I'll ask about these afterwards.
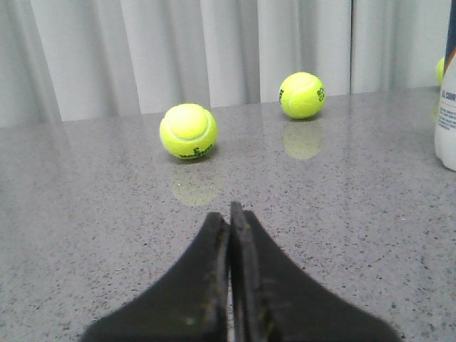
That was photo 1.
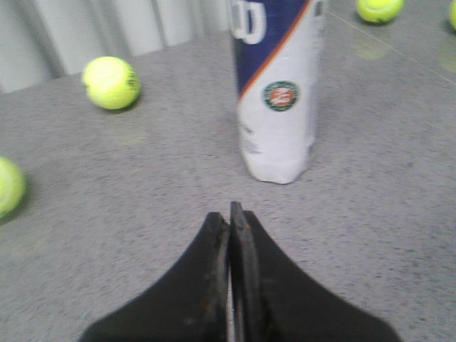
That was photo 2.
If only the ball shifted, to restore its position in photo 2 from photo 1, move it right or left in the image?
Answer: left
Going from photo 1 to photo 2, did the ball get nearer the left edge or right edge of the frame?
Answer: left edge
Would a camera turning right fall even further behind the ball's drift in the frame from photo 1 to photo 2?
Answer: yes
